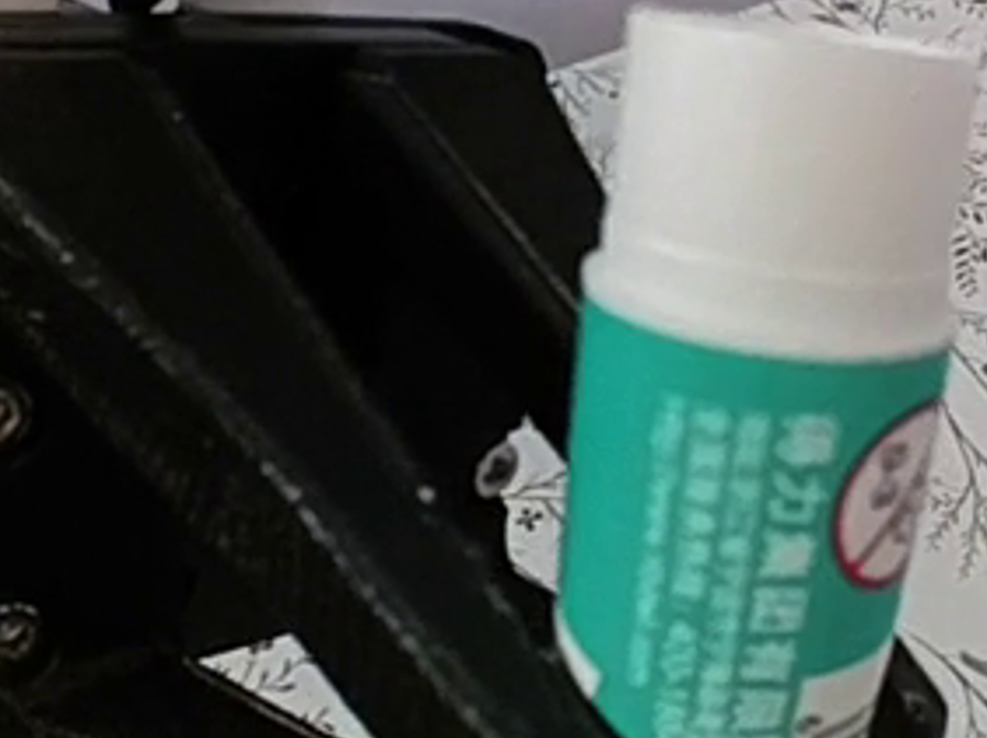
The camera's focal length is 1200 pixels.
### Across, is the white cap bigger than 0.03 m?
no

